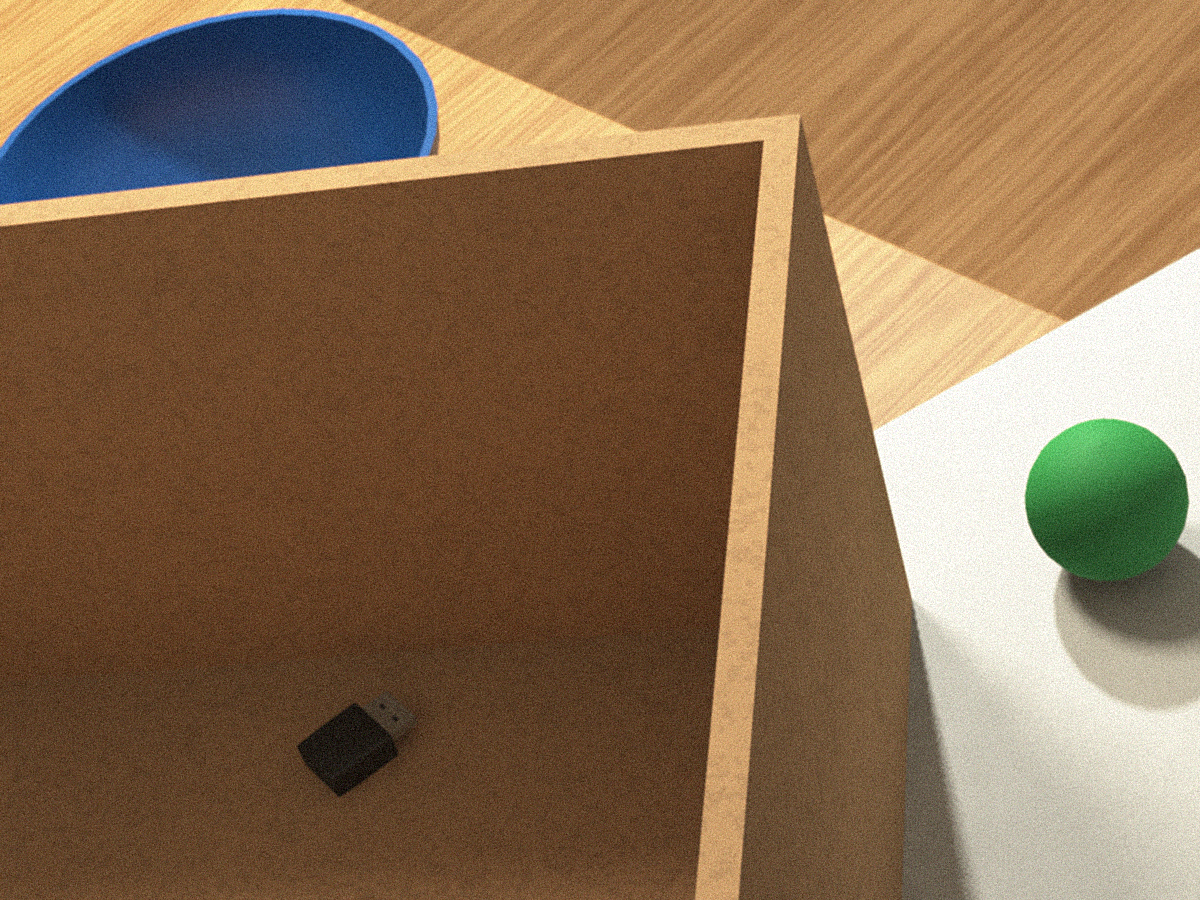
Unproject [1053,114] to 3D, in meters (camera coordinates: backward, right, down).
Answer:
(-1.894, 0.278, -0.206)

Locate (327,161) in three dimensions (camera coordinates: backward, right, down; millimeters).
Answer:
(-1009, -89, -94)

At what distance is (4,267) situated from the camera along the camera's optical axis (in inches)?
30.15

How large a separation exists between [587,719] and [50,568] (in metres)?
0.154

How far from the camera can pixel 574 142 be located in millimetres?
728

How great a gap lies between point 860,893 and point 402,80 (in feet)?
1.218

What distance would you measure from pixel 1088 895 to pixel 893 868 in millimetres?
48

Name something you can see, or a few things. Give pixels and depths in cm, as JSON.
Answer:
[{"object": "plug", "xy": [356, 742], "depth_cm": 82.5}]

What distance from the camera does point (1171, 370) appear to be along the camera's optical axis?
871 millimetres

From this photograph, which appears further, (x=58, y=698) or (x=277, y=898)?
(x=58, y=698)

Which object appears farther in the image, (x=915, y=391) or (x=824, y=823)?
(x=915, y=391)

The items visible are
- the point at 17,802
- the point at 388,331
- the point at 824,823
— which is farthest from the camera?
the point at 17,802

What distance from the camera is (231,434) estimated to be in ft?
2.629

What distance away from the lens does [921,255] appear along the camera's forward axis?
1.831 metres

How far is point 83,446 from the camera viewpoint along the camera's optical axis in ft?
2.657

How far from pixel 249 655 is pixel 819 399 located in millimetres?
228

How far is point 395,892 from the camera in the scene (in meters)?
0.798

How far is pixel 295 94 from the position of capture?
1.011 metres
